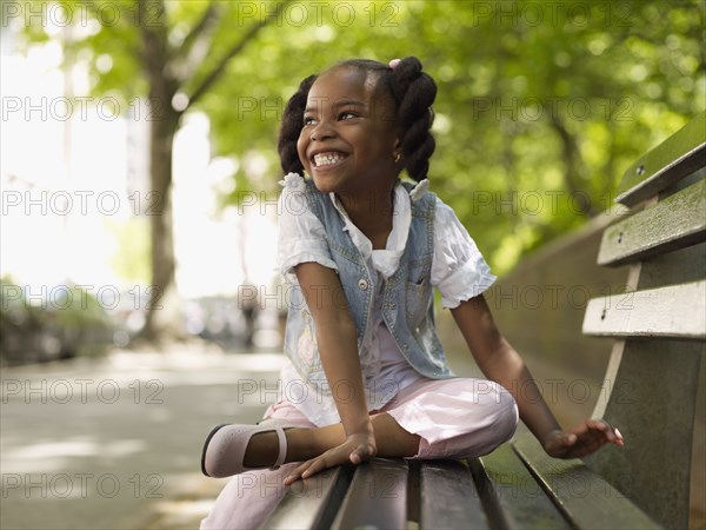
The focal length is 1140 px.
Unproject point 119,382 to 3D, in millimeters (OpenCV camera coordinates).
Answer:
(-2699, 1353, 13211)

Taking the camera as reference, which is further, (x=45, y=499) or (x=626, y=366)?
(x=45, y=499)

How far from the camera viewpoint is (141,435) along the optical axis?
7223 millimetres

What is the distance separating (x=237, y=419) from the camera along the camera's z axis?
793cm

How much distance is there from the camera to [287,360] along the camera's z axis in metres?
3.11

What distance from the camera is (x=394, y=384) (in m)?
2.98

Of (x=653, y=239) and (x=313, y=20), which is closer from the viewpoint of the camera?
(x=653, y=239)

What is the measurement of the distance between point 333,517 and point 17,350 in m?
16.0

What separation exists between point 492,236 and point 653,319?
977 inches

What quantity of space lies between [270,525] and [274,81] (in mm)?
20971

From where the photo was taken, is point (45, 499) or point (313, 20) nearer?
point (45, 499)

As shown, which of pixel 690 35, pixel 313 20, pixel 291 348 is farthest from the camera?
pixel 313 20

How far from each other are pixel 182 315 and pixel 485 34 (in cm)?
1034

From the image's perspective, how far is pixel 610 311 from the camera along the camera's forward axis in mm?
2943

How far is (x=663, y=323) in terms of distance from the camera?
2102mm

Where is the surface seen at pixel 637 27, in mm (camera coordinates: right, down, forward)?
(2220, -1852, 8930)

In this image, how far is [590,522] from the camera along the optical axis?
1840 millimetres

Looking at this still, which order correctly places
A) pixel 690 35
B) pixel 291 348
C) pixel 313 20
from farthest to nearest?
pixel 313 20 → pixel 690 35 → pixel 291 348

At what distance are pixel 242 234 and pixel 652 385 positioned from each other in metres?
50.8

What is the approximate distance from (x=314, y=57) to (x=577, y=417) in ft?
52.5

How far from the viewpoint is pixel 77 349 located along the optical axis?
1988 cm

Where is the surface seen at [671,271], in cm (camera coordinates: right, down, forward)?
(85, 2, 307)

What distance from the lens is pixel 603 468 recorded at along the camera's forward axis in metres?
3.06
